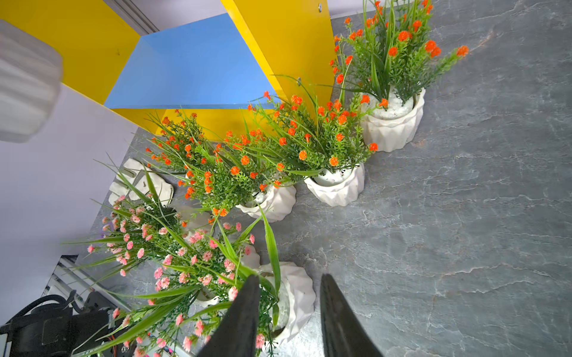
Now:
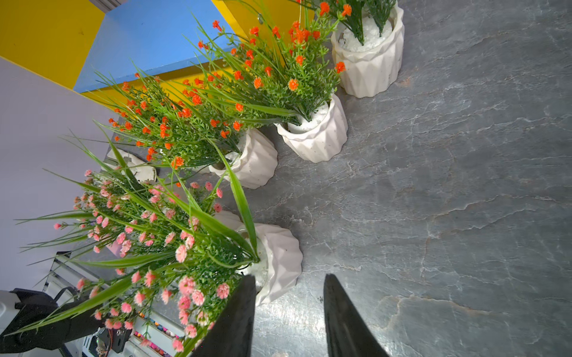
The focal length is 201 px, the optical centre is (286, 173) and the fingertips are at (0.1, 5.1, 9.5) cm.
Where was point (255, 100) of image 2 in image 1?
[294, 162]
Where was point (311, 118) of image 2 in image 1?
[335, 171]
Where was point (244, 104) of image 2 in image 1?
[284, 165]
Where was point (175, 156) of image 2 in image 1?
[217, 203]
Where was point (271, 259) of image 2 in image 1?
[292, 303]
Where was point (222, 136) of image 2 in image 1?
[261, 189]
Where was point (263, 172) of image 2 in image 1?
[283, 210]
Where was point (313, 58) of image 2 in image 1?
[349, 133]
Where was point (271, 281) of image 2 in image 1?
[291, 325]
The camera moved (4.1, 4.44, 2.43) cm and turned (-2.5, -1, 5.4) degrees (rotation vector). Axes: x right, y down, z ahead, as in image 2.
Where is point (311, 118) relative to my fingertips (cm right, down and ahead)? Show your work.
Match in image 1: (335, 171)
Lens distortion: small, but non-square pixels can throw off triangulation
Depth by eye ~ 26.1 cm
Right of the camera ~ 3.2 cm
Down from the camera ~ -6.8 cm
From the fingertips = (right, down, depth) - fingertips = (3.2, -6.8, 26.1) - (0.1, 5.1, 9.5) = (3.1, -11.9, 16.6) cm
Between the fingers? no
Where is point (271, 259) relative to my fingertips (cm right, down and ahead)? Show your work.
Match in image 1: (292, 303)
Lens distortion: small
Without the rotation = (292, 303) rotated by (2.5, 1, -5.4) degrees = (307, 290)
Disparity in x = 307 - 271 = 36 px
Pixels from centre = 307 - 286 = 21 px
Depth = (focal length * move right - pixels from centre * move ahead) / disparity = (201 * 4.1 - 21 * 2.43) / 36 = (824.1 - 51.03) / 36 = 773.07 / 36 = 21.5 cm
Right of the camera ~ -1.7 cm
Down from the camera ~ 8.6 cm
From the fingertips = (right, down, depth) - fingertips = (-1.7, 8.6, 21.5) - (0.1, 5.1, 9.5) = (-1.8, 3.5, 12.0) cm
Between the fingers? no
